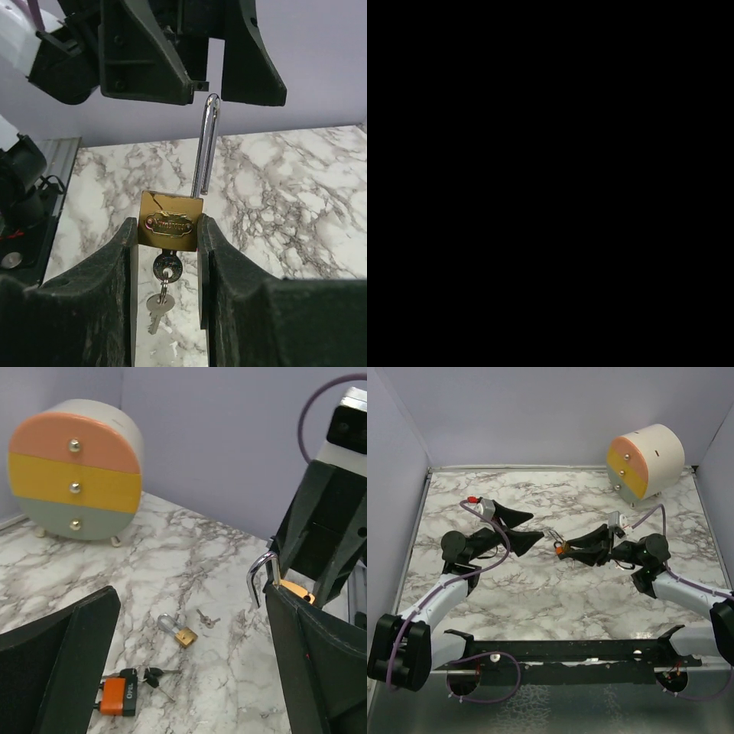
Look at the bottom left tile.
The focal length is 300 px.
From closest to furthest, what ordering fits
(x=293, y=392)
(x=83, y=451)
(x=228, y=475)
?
(x=83, y=451) < (x=293, y=392) < (x=228, y=475)

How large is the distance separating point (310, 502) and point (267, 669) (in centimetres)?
32.4

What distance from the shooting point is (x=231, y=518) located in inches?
34.35

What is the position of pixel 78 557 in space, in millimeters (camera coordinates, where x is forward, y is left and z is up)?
(605, 204, -14)

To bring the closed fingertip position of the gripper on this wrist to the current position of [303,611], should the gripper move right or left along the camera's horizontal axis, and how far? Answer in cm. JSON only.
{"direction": "right", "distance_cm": 3.7}

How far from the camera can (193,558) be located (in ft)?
2.21

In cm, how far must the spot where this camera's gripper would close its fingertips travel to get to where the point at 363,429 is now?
19.7

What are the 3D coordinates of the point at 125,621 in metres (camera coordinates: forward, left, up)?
(0.496, 0.094, -0.116)

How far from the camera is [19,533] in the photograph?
0.63 m

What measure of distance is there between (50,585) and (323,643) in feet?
1.73

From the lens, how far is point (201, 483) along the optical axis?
2.841ft

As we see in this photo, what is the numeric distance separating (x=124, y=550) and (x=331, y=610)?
18.17 inches

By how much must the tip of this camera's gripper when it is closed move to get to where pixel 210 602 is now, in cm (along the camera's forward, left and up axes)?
(41.9, -4.8, -7.9)

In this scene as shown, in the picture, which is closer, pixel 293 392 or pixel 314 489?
pixel 314 489

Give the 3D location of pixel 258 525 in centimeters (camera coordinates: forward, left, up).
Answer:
(84.5, -21.6, 7.3)

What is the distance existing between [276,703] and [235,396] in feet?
2.20

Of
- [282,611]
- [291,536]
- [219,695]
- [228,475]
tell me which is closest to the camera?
[282,611]

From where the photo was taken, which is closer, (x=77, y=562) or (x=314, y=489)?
(x=314, y=489)

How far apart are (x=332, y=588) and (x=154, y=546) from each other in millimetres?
496

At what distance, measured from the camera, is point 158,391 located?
2.627 ft

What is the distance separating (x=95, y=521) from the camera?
602 mm

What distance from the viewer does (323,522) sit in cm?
23.9

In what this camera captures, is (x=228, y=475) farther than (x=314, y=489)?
Yes

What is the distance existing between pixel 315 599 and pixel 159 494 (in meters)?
0.78

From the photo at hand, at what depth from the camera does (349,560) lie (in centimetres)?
22.1

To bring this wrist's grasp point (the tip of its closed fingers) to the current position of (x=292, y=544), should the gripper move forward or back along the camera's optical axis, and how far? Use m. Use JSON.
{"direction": "forward", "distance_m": 0.077}

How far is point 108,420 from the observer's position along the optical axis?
1.763 feet
